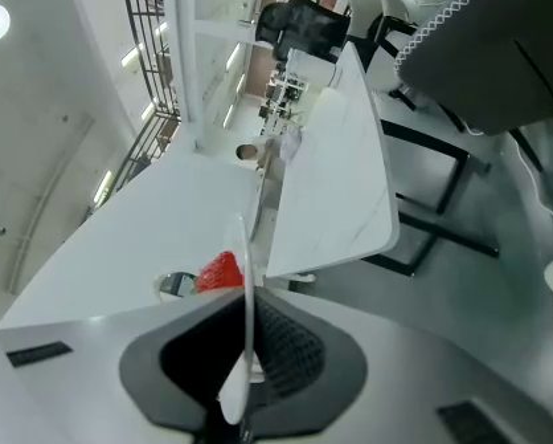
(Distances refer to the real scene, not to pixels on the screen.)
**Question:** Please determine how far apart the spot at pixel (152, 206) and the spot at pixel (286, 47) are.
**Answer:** 2.20 m

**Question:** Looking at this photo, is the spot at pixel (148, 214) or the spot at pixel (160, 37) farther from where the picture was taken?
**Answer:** The spot at pixel (160, 37)

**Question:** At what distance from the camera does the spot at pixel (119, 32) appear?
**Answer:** 2.97 m

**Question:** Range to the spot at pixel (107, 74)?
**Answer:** 3.00 m

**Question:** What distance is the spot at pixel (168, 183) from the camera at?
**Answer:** 2.29 m

